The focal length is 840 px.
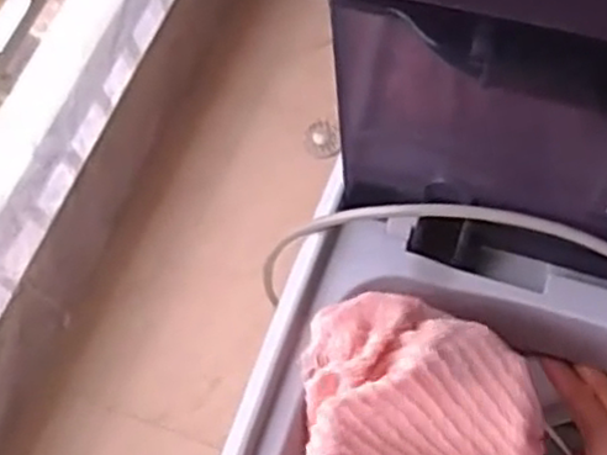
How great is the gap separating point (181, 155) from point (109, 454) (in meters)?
0.53

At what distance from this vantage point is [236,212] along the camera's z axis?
151.2 centimetres

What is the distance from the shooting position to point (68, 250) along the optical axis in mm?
1407

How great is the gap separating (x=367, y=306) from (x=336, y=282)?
0.04m

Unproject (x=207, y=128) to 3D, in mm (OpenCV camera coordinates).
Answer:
(-169, -176, 1547)

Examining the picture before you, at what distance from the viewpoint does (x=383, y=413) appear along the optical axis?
0.42 metres

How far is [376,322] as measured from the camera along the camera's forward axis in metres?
0.44

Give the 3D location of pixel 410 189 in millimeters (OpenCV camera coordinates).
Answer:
(63, -22, 490)

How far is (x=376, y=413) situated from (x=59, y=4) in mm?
1210

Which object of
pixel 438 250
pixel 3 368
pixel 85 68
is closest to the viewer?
pixel 438 250

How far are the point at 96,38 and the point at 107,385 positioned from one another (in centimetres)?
60.3

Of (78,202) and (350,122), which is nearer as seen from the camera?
(350,122)

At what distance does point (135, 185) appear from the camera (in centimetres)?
151.4

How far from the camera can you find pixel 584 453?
19.59 inches

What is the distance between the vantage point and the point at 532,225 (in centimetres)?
45.0

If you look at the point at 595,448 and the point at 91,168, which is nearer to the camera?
the point at 595,448

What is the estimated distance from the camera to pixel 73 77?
149.5cm

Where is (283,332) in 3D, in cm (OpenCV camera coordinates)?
(-1.1, 5.8, 46.8)

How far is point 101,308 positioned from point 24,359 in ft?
0.54

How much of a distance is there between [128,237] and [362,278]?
1.07 meters

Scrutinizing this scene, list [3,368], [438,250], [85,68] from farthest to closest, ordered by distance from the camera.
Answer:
[85,68] > [3,368] > [438,250]

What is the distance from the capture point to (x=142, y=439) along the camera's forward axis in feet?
4.67

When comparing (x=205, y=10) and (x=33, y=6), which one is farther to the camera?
(x=205, y=10)
